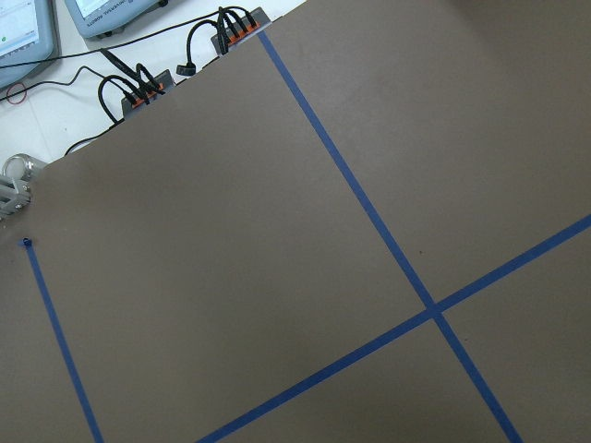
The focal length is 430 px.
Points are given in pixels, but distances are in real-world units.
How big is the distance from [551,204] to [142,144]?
1.579 ft

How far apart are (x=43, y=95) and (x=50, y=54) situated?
0.230 feet

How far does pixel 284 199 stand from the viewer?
0.50m

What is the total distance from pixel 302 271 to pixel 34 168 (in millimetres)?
473

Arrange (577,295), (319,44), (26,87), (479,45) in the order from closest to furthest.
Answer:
(577,295), (479,45), (319,44), (26,87)

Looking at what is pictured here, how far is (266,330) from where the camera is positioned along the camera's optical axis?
0.47m

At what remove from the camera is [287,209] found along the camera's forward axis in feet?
1.62

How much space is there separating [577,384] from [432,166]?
25.0 cm

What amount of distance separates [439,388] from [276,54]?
1.396ft

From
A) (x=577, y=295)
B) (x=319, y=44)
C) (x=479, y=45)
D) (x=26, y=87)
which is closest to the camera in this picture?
(x=577, y=295)

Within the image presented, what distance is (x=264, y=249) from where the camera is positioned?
1.604 feet

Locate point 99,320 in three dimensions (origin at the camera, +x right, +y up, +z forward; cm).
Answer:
(-23.8, -12.2, 51.5)

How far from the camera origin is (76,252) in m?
0.54

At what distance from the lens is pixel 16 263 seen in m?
0.56

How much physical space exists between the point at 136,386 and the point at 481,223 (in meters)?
0.42

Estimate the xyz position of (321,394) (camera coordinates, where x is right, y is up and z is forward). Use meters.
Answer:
(0.026, -0.181, 0.442)

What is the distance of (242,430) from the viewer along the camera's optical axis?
0.45 metres

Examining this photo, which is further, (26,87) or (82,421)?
(26,87)

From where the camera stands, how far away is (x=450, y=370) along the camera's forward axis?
1.381 feet

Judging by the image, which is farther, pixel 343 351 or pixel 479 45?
pixel 479 45

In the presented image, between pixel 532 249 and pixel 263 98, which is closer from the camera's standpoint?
pixel 532 249

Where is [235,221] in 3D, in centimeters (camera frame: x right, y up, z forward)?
(-7.2, -0.2, 50.4)

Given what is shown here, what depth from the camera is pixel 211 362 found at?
47.5 cm
